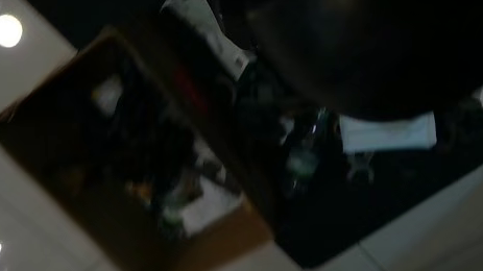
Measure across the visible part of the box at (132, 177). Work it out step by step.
Real size ≈ 31.7 cm
Edge pixels: (76, 222), (229, 102)
Apparent size = √((229 - 76)² + (222 - 102)²) = 194 px
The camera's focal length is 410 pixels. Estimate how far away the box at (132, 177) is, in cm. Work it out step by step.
Depth = focal length × real size / apparent size = 410 × 31.7 / 194 = 67.0 cm
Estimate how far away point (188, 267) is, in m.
0.742
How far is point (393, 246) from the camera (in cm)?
84.9
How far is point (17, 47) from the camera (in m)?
0.722
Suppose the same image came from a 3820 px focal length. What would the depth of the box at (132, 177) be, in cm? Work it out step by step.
Depth = focal length × real size / apparent size = 3820 × 31.7 / 194 = 624.2 cm
